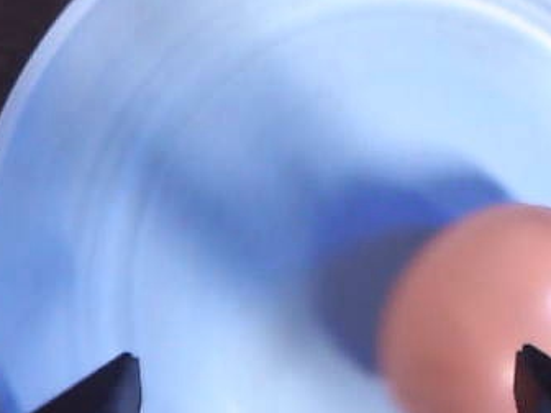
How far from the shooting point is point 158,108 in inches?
7.24

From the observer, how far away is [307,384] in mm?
192

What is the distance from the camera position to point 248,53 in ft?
0.627

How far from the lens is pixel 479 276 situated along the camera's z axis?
170 mm

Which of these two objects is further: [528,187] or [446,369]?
[528,187]

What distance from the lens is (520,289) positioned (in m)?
0.167

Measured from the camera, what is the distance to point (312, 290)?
0.196m

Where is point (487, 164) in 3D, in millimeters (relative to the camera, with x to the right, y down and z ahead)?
(60, -12, 207)

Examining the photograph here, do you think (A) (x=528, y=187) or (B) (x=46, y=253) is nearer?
(B) (x=46, y=253)

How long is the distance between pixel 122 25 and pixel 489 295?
0.335 feet

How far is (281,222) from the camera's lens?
0.643ft

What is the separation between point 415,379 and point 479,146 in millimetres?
72

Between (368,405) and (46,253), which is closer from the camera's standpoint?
(46,253)

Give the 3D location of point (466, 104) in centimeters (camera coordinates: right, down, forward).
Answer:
(5.4, -2.9, 20.5)

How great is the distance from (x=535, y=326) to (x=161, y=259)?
0.090 meters

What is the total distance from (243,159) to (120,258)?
0.129 feet

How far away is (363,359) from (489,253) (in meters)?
0.047

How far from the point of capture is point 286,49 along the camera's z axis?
19.4cm

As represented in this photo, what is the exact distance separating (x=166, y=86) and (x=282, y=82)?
0.031 metres

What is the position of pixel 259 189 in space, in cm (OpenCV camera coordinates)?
(-0.4, -0.5, 19.5)

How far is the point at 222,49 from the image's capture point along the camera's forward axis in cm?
18.8
